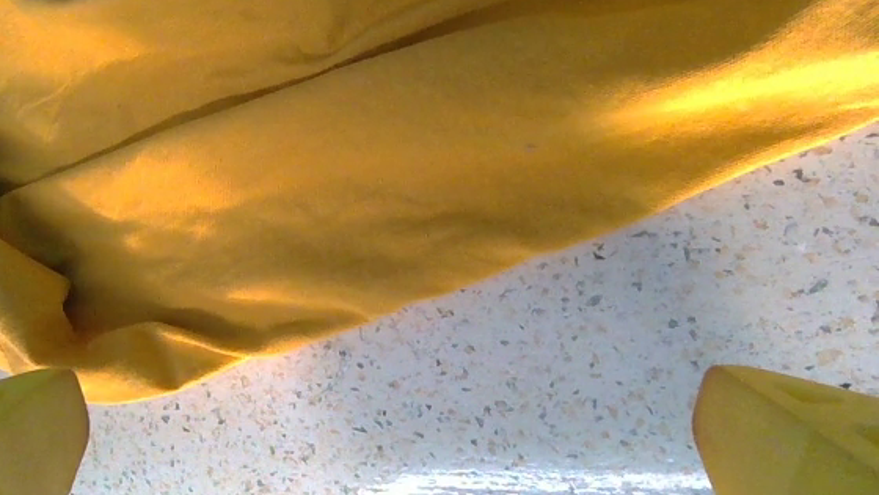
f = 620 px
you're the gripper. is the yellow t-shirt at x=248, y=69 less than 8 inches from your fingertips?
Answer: yep
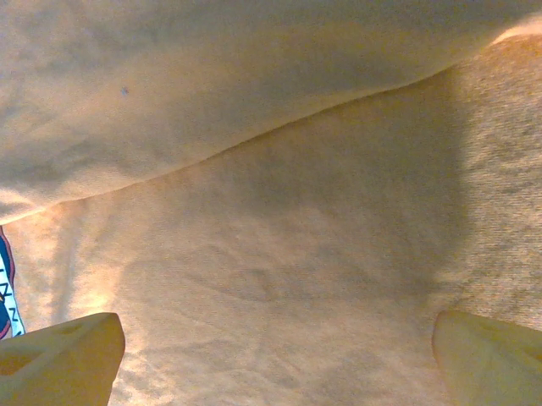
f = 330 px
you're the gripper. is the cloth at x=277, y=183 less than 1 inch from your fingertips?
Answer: nope
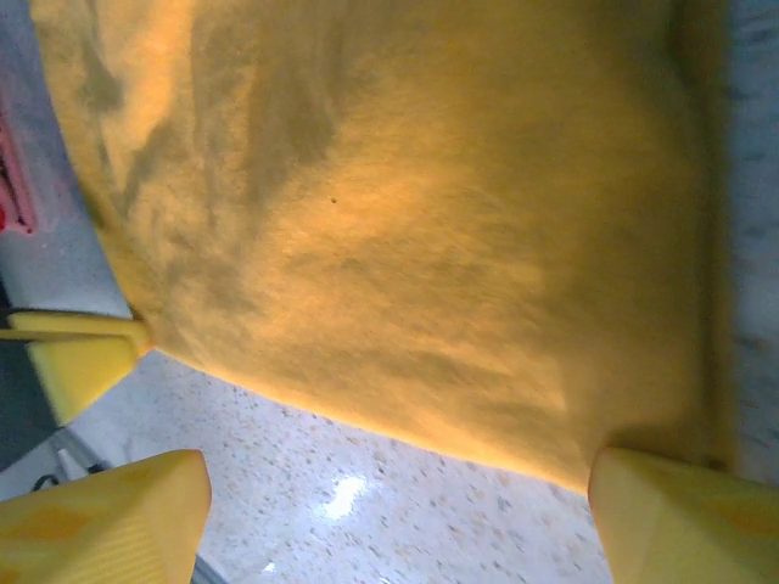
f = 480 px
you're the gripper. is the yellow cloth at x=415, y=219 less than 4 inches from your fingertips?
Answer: yep
